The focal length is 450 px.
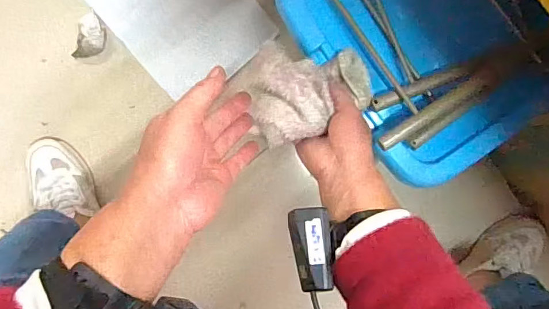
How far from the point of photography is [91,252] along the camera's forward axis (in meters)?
0.260

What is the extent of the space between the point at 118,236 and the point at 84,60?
542 mm

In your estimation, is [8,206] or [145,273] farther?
[8,206]

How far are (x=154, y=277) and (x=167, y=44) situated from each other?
1.760ft

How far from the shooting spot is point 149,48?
0.735 meters

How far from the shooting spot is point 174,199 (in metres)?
0.285

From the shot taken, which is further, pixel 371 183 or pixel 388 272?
pixel 371 183

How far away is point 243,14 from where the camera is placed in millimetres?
738

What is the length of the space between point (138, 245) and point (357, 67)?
0.313 metres

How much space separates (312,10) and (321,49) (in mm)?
44

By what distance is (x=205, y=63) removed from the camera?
0.744 m

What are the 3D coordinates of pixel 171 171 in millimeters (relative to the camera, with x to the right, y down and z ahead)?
(-65, 11, 284)

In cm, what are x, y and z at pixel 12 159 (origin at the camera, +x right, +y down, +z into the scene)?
(-42.0, 0.8, 72.5)

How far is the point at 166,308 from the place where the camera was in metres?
0.261

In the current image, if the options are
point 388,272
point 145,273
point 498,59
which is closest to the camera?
point 145,273

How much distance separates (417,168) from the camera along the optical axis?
1.668 feet

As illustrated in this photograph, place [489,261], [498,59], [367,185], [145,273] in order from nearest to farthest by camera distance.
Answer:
1. [145,273]
2. [367,185]
3. [498,59]
4. [489,261]

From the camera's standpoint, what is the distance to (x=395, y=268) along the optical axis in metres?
0.343

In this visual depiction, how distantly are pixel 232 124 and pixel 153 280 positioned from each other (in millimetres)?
160

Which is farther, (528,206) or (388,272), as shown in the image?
(528,206)

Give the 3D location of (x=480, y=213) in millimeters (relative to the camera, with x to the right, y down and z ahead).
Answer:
(359, 102, 786)

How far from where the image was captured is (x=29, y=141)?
725 millimetres

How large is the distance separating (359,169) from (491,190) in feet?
1.563
